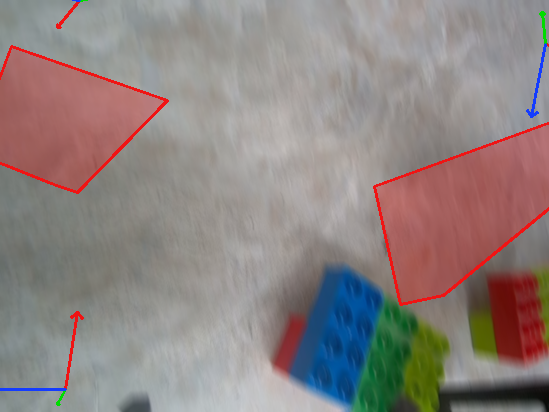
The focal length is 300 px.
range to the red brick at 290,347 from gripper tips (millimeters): 82
